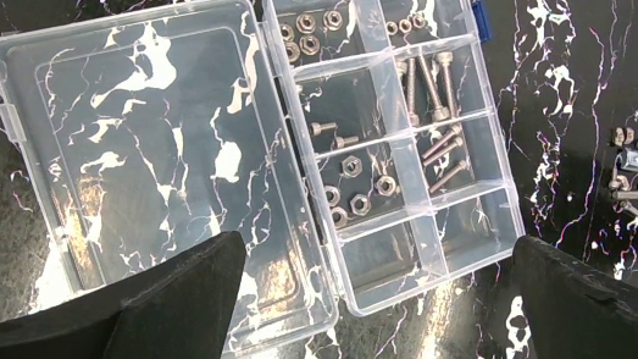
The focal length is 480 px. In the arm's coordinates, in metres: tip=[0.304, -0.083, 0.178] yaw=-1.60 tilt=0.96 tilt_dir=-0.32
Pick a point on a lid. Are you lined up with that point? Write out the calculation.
Lid: at (143, 116)
Going straight down, the gripper lands at: (279, 224)
Gap right in the picture ≈ -0.080 m
Gap up in the picture ≈ 0.063 m
Picture right, in the arm's axes = (cos(yaw), sin(yaw)) = (cos(-1.60), sin(-1.60)) = (-0.029, -1.000)
Picture up, in the arm's axes = (-sin(yaw), cos(yaw)) = (1.000, -0.029)
Move = gap right × picture right + gap up × picture up = -0.080 × (-0.029, -1.000) + 0.063 × (1.000, -0.029) = (0.065, 0.078) m
New position = tip + move = (0.304, -0.083) + (0.065, 0.078) = (0.369, -0.005) m
Distance to move = √(0.065² + 0.078²) = 0.102 m
Lined up (within 0.02 m)? 0.102 ≥ 0.02, so no
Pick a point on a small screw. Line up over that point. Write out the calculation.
Small screw: at (460, 165)
Going straight down, the gripper lands at: (279, 224)
Gap right in the picture ≈ 0.130 m
Gap up in the picture ≈ 0.043 m
Picture right, in the arm's axes = (cos(yaw), sin(yaw)) = (cos(-1.60), sin(-1.60)) = (-0.029, -1.000)
Picture up, in the arm's axes = (-sin(yaw), cos(yaw)) = (1.000, -0.029)
Move = gap right × picture right + gap up × picture up = 0.130 × (-0.029, -1.000) + 0.043 × (1.000, -0.029) = (0.039, -0.131) m
New position = tip + move = (0.304, -0.083) + (0.039, -0.131) = (0.343, -0.214) m
Distance to move = √(0.039² + (-0.131)²) = 0.137 m
Already lined up (within 0.02 m)? 0.137 ≥ 0.02, so no
